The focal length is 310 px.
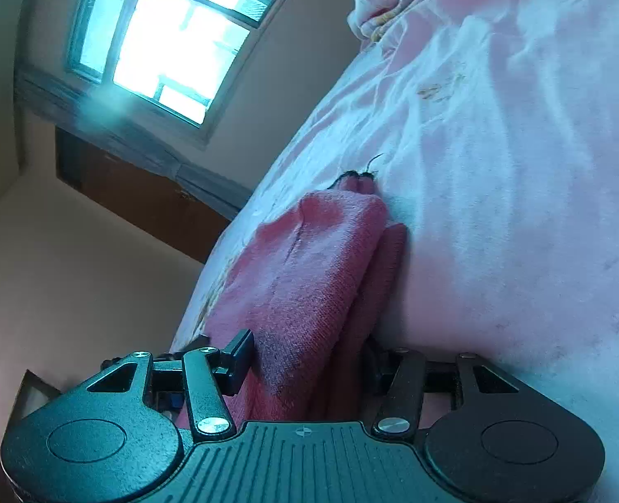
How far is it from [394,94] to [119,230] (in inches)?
114.31

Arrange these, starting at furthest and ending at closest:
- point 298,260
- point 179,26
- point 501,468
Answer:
point 179,26 > point 298,260 > point 501,468

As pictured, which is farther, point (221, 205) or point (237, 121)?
point (221, 205)

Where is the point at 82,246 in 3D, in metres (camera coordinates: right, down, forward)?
(-2.068, -0.068, 2.232)

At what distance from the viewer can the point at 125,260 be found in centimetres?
242.6

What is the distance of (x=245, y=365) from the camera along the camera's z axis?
0.378ft

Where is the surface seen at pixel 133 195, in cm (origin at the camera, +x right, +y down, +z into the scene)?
(-151.1, -48.9, 228.8)

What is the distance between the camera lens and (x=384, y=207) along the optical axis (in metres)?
0.14

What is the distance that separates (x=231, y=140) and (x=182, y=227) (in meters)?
1.02

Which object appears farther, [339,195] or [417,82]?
[417,82]

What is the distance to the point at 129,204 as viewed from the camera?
2372 mm

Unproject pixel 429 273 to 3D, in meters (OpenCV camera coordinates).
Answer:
(0.051, 0.009, 0.123)

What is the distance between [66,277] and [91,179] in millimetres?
904

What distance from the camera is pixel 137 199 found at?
2305 millimetres

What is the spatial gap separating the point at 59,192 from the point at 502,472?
11.128 feet

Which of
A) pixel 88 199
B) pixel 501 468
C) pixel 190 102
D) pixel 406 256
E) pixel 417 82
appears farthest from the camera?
pixel 88 199

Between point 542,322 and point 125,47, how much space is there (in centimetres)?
237.6

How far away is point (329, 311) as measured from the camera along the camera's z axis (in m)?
0.11

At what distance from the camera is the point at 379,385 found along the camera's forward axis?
90mm

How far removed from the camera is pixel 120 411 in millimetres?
52

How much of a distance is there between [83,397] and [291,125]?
1774 millimetres

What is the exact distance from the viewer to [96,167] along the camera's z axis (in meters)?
2.07

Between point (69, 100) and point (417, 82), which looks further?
point (69, 100)
